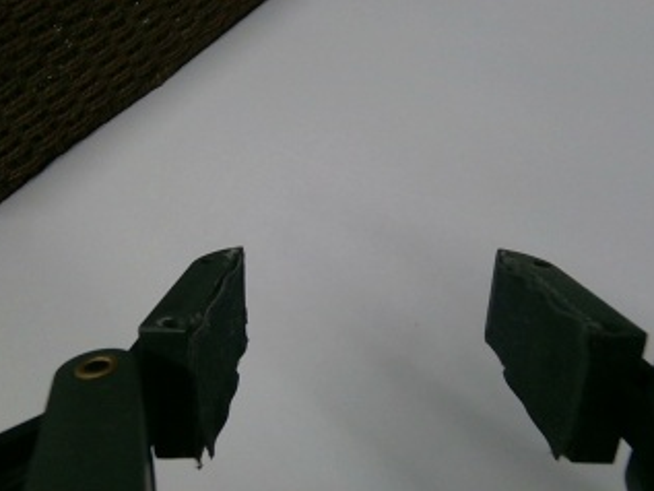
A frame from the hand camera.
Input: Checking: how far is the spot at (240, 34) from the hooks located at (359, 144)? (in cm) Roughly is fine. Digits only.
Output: can't see any hooks
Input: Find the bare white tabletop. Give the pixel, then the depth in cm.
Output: (463, 131), 27 cm
